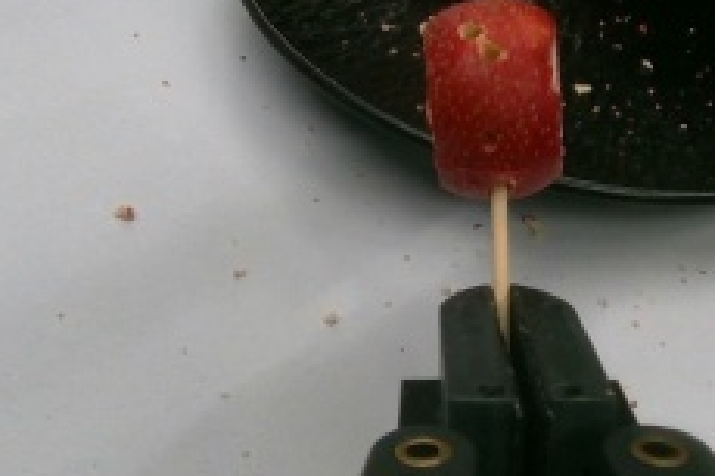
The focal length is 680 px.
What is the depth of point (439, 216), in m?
0.168
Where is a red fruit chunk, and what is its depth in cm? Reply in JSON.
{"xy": [489, 38], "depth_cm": 8.4}
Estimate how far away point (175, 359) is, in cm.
13.8
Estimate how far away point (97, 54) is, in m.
0.187
